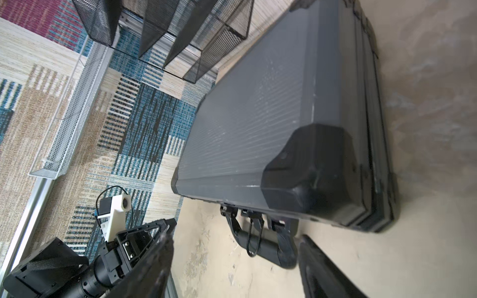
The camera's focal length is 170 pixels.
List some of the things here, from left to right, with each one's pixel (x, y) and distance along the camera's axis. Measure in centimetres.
- white metal mesh tray: [52, 159], 47.4 cm
- patterned rug: [136, 129], 61.0 cm

